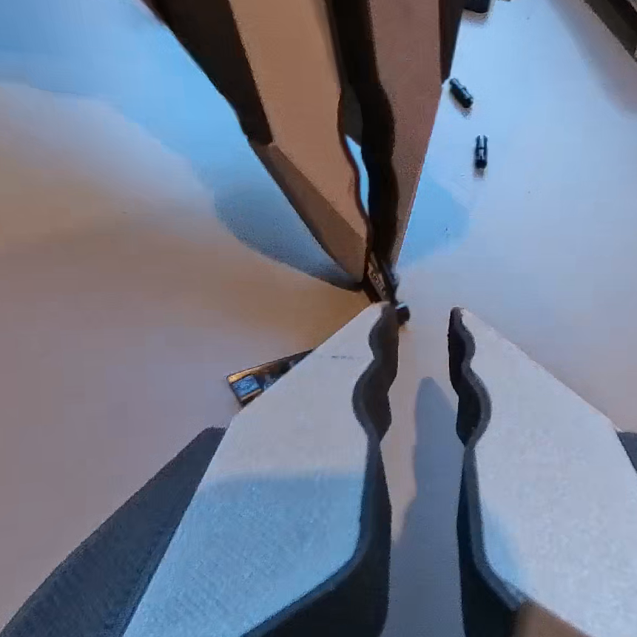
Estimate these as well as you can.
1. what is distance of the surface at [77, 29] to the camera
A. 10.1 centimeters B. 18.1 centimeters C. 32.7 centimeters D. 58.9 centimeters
C
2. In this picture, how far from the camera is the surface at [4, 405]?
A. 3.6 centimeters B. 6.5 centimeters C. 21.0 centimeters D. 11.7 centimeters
C
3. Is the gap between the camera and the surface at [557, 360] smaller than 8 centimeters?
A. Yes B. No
B
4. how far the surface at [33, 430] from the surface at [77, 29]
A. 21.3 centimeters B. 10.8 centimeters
A
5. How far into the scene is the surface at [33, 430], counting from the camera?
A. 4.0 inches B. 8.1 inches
B
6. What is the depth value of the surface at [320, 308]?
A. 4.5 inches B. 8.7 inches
B
